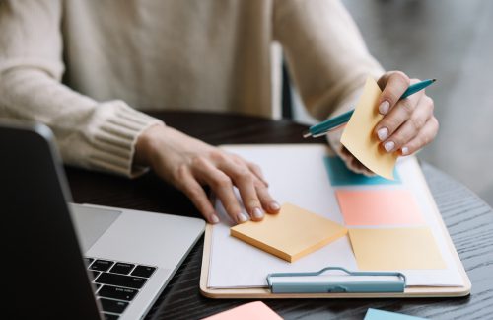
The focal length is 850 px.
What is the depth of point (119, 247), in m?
0.760
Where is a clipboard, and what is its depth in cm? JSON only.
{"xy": [336, 285], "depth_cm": 70.0}
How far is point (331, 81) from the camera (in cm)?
105.7
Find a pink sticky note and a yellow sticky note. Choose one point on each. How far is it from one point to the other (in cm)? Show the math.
Pink sticky note: pixel (379, 207), depth ≈ 82.3 cm
Yellow sticky note: pixel (289, 232), depth ≈ 77.3 cm
Difference across the image ≈ 9.1 cm
Depth difference = 82.3 - 77.3 = 5.0 cm
Total distance = √(difference across the image² + depth difference²) = √(9.1² + 5.0²) = 10.4 cm
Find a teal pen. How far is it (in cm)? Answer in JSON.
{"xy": [347, 116], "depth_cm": 80.8}
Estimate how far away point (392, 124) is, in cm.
80.2
